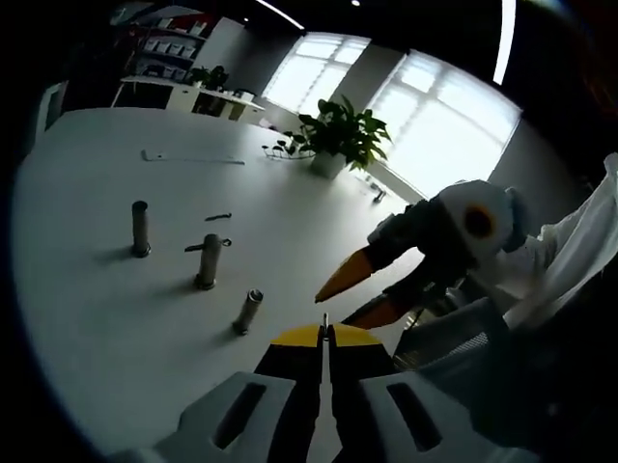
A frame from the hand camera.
Prompt: What's the depth to the spot at pixel x=460, y=304, in centimetres? Roughly is fine.
Response: about 132 centimeters

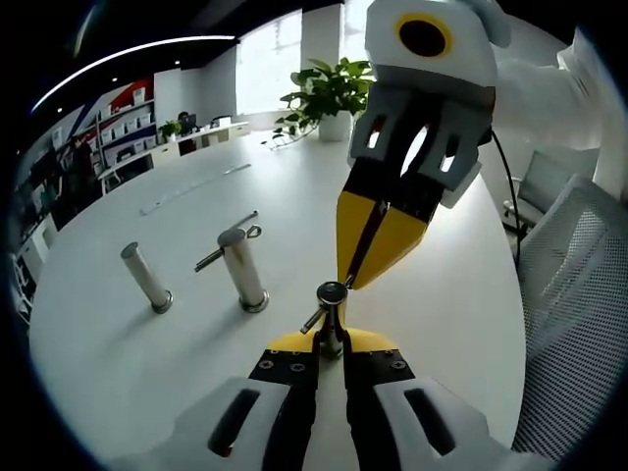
Prompt: What's the depth to the spot at pixel x=490, y=129, in centimetres? Roughly is fine.
Response: about 8 centimeters

